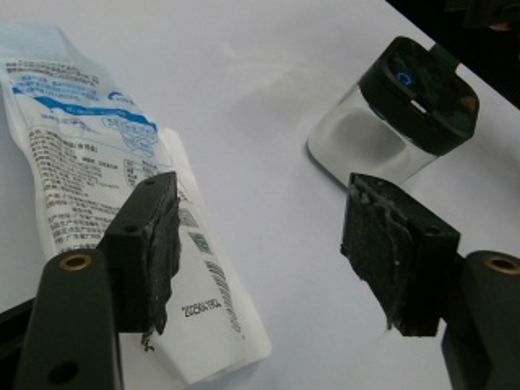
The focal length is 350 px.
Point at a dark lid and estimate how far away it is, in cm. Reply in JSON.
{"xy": [418, 95], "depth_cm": 21.4}
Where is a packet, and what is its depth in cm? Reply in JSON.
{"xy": [95, 148], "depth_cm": 17.0}
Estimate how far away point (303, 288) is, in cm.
20.9
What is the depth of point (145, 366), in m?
0.098
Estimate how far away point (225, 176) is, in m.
0.232
